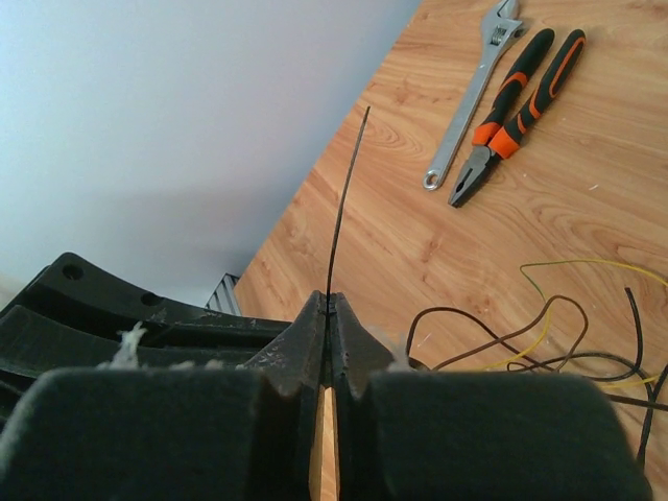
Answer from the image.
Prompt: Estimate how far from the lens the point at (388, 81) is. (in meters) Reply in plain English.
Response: In camera coordinates, the point at (388, 81) has a depth of 0.618m.

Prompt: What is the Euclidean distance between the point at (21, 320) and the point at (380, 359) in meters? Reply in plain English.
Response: The real-world distance between the point at (21, 320) and the point at (380, 359) is approximately 0.131m.

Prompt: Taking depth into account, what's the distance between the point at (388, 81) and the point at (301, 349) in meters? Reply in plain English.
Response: The estimated distance from the point at (301, 349) to the point at (388, 81) is 0.602m.

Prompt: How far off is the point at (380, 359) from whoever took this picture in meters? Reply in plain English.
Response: The camera's distance to the point at (380, 359) comes out to 0.085m.

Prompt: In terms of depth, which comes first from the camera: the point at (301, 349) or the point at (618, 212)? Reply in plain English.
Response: Of the point at (301, 349) and the point at (618, 212), the one in front from the camera's view is the point at (301, 349).

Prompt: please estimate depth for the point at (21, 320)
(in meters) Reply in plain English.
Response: Along the camera's viewing axis, the point at (21, 320) is 0.140m out.

